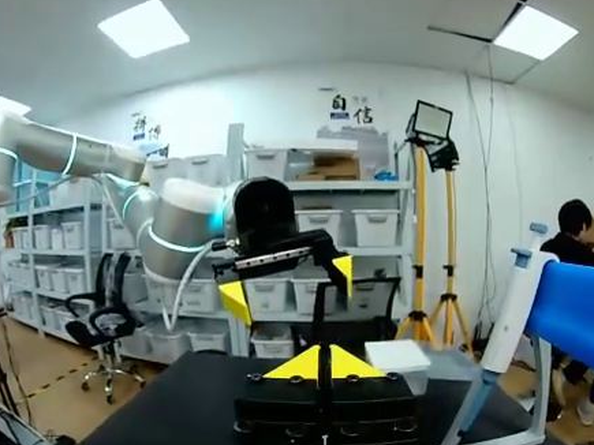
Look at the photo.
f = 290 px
Does the point at (444, 376) appear closer to the camera than the point at (470, 232) in this picture? Return a boolean. true
What distance separates the point at (134, 382) from the camera? 1.62 m
Which object, the point at (512, 366) or the point at (276, 97), has more distance to the camera? the point at (276, 97)
How far does the point at (497, 194) lie from the point of view of this shot? 2.13 m
i need the depth for the point at (458, 88) 2.22 m
